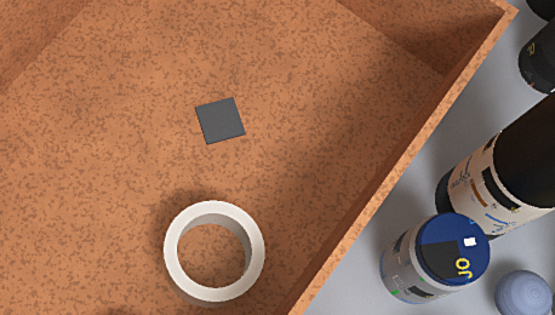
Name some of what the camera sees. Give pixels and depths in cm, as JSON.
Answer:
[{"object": "jar", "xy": [435, 258], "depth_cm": 79.0}]

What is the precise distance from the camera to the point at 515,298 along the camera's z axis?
2.865ft

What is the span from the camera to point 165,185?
2.923 ft

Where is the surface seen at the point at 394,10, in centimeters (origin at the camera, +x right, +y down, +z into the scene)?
(13.1, -16.6, 94.0)

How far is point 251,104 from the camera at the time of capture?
3.073 ft

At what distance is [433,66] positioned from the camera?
0.984 meters

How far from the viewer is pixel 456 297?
0.915 m

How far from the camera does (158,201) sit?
88.4 cm

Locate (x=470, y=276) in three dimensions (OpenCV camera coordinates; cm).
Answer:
(17.7, 10.9, 79.1)

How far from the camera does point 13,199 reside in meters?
0.857

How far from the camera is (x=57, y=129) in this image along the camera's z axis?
889 millimetres
